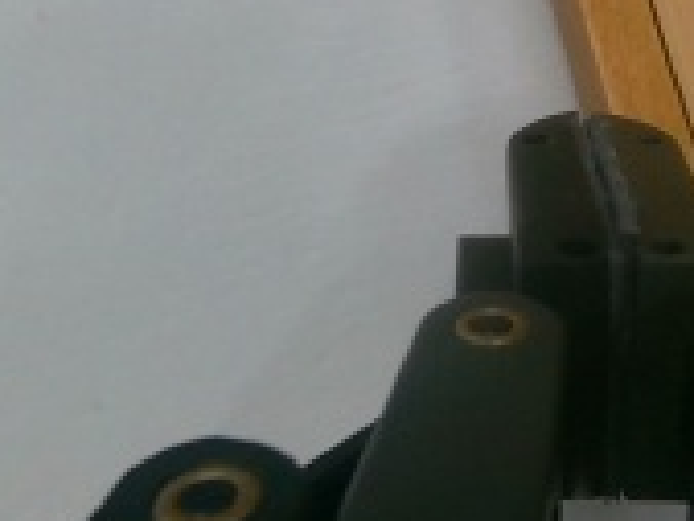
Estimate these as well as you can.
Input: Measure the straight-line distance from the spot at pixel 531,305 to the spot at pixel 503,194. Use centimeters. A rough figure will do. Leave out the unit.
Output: 5
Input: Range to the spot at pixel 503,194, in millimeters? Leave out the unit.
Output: 130
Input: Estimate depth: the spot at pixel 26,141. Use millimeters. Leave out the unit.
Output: 145
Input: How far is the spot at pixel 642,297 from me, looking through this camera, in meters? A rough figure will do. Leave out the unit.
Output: 0.08
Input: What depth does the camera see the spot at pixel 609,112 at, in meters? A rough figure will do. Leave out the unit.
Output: 0.11
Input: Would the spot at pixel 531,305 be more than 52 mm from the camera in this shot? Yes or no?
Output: Yes
